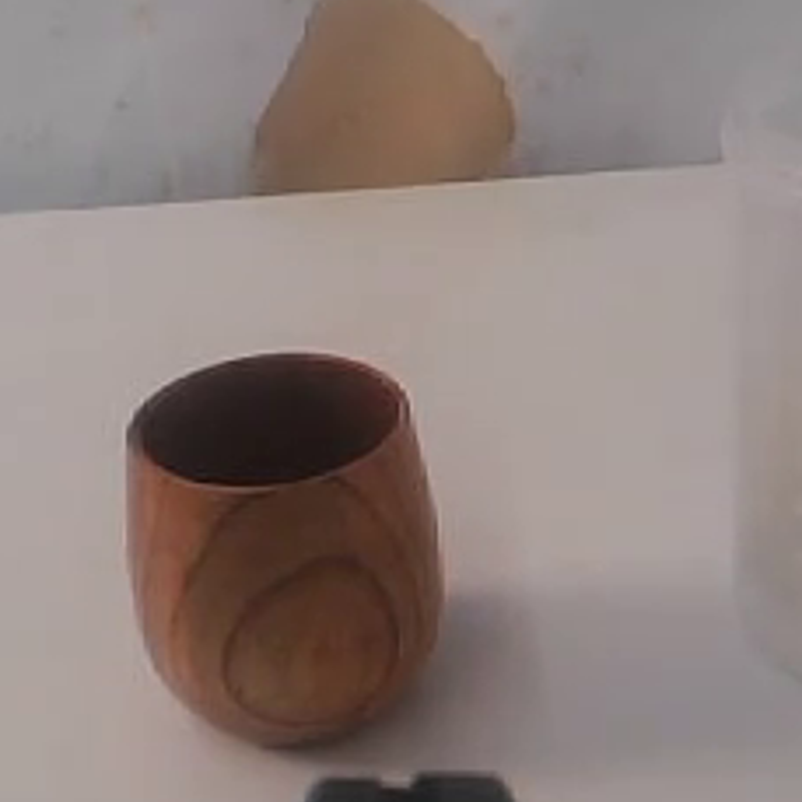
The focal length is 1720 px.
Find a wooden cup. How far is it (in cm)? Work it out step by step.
Position in the image: (292, 646)
Opposite edges: (252, 358), (316, 742)
Size in pixels = sqrt((316 - 252)^2 + (742 - 358)^2) = 389 px
Real size: about 9.2 cm
Depth = focal length * real size / size in pixels = 1720 * 9.2 / 389 = 40.7 cm
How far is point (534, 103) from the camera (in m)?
0.724
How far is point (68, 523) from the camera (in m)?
0.503
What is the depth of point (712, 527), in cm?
48.0
